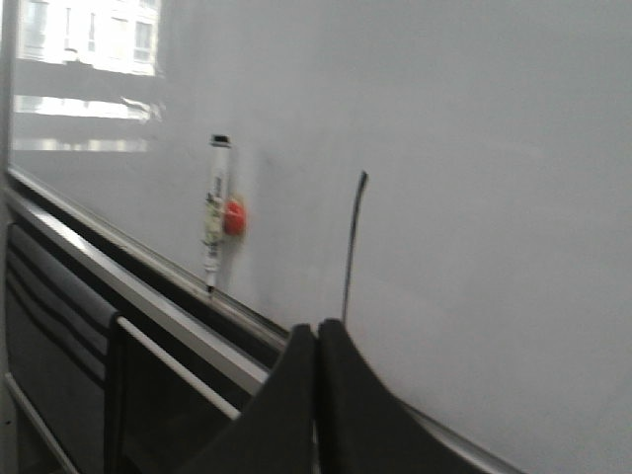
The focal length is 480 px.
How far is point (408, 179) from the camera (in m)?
0.30
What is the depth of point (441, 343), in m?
0.29
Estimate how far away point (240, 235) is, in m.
0.41
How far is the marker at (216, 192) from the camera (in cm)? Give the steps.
Physical span ≈ 13.8 cm
Edges: (211, 290), (220, 136)
Span in pixels = √((220 − 211)² + (290 − 136)²) = 154 px
Distance from the camera = focal length × physical span ÷ span in pixels = 480 × 13.8 ÷ 154 = 43.0 cm
